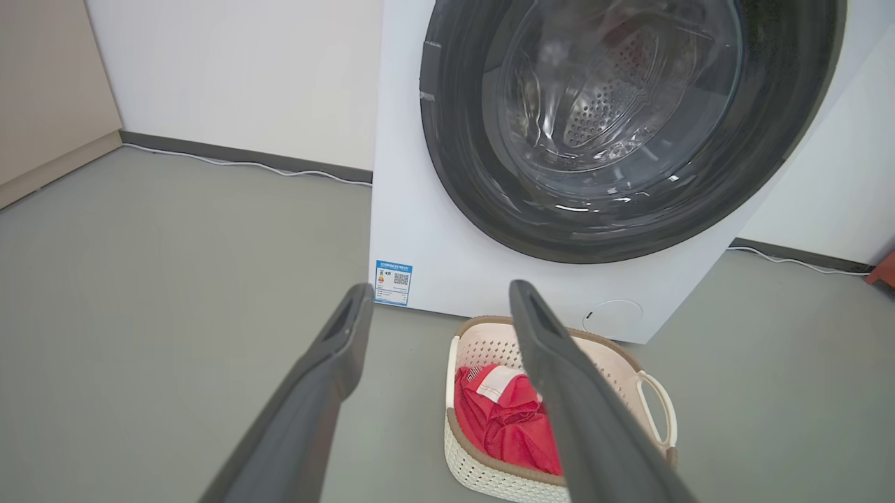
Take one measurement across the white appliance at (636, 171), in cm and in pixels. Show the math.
Actual size ≈ 61.0 cm
Opposite edges: (374, 171), (779, 171)
Size in pixels = 779 - 374 = 405 px
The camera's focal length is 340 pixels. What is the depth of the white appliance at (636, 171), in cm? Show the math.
Depth = focal length * actual size / size in pixels = 340 * 61.0 / 405 = 51.2 cm
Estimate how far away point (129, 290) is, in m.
0.652
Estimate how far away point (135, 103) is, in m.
1.116
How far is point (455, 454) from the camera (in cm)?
45.0
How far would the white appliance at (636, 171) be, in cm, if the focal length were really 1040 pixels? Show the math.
Depth = focal length * actual size / size in pixels = 1040 * 61.0 / 405 = 156.6 cm
